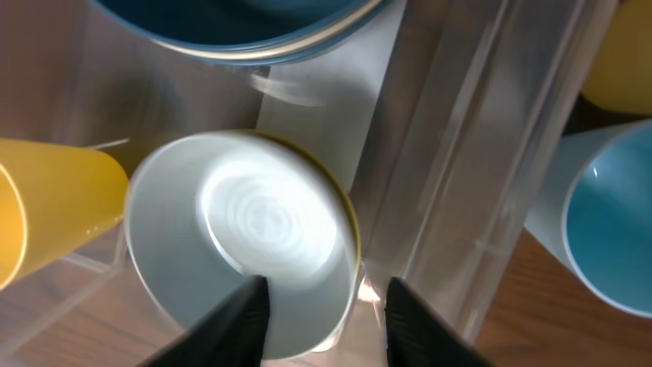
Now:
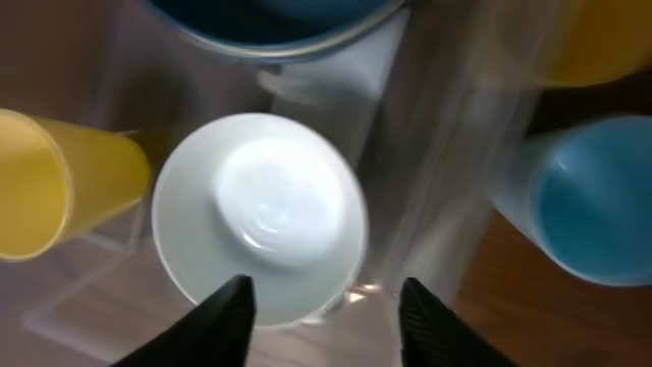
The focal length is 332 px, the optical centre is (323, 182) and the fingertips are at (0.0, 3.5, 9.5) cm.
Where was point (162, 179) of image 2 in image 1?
[131, 199]
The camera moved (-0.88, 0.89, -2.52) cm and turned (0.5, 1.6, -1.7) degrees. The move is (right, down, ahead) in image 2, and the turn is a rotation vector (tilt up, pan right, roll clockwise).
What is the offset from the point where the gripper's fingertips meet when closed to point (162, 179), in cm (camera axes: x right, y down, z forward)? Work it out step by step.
Same point in image 1: (131, 199)
Lens distortion: small
Without the rotation = (131, 199) rotated by (-0.5, -1.6, 1.7) degrees = (118, 196)
Parallax in x = 118 − 162 = -44 px
Pixels from centre = 118 − 323 = -205 px
Depth = (focal length × move right − pixels from centre × move ahead) ÷ parallax = (332 × (-0.88) − (-205) × (-2.52)) ÷ (-44) = (-292.16 − 516.6) ÷ (-44) = -808.76 ÷ (-44) = 18.4 cm
Right of the camera = (x − centre x) × depth ÷ focal length = (162 − 323) × 18.4 ÷ 332 = -8.9 cm
Down from the camera = (y − centre y) × depth ÷ focal length = (179 − 182) × 18.4 ÷ 332 = -0.2 cm
From the fingertips = (right, down, depth) − fingertips = (-8.9, -0.2, 18.4) − (0.0, 3.5, 9.5) = (-8.9, -3.7, 8.9) cm
Would the fingertips close on that exact spot? no
